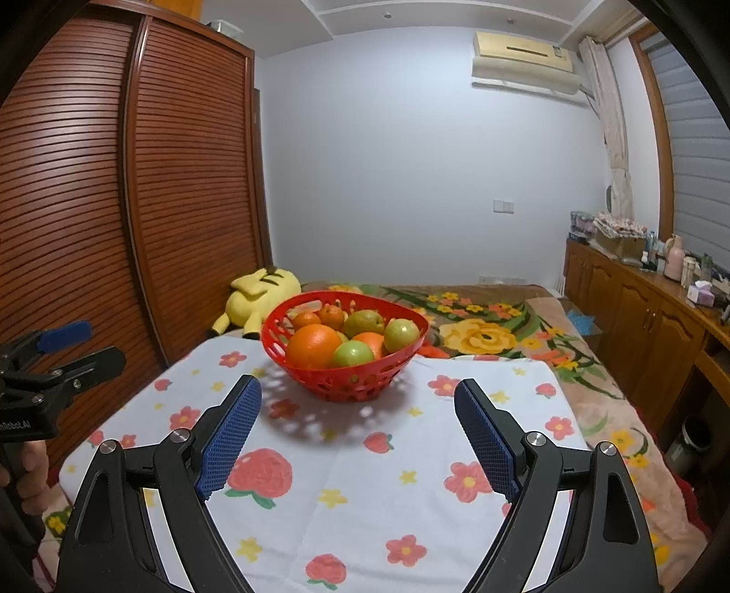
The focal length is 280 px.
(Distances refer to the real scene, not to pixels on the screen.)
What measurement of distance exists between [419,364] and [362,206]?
1.886 meters

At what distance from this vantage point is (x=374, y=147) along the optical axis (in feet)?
6.282

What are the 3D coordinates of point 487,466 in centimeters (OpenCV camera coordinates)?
(4.5, 5.8, 7.8)

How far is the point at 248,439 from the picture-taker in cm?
30.8

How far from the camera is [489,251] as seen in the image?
202.9 centimetres

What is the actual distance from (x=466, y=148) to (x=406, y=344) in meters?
2.003

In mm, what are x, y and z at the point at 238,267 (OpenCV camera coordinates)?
(-553, -162, 1218)

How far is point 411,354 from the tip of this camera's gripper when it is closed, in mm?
200

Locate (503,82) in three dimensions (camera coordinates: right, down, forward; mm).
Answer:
(1117, -1685, 1438)

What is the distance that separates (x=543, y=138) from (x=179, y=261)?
244.7cm

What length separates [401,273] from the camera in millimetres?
2280

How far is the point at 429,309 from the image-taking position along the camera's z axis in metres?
1.304

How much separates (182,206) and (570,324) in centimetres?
170.5

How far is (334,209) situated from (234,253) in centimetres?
120.2

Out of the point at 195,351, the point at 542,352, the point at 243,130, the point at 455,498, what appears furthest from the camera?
the point at 243,130

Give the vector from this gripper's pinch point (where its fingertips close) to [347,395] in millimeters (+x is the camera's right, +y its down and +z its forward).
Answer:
(-14, 82, 217)

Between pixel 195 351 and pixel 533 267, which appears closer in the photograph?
pixel 195 351

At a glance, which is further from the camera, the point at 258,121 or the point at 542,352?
the point at 258,121

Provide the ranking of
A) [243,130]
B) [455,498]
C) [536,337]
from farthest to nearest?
1. [243,130]
2. [536,337]
3. [455,498]

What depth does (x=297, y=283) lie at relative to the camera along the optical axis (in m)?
1.342

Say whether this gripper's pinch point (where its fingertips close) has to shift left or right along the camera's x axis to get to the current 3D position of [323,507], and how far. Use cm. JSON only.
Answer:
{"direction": "left", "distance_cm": 3.5}

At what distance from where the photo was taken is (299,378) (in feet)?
1.070

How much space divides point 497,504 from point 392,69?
2445 mm

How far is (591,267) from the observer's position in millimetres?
1413

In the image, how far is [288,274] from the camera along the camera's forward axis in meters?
1.323

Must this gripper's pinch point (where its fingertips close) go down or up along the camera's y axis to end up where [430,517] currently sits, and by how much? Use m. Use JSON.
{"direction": "down", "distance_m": 0.171}

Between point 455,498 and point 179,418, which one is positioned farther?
point 179,418
